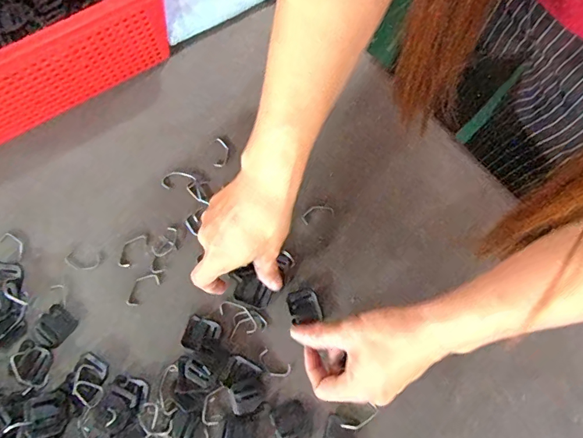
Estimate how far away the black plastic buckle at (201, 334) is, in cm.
40.4
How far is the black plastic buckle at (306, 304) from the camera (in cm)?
41.1
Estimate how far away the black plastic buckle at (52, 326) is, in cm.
40.5
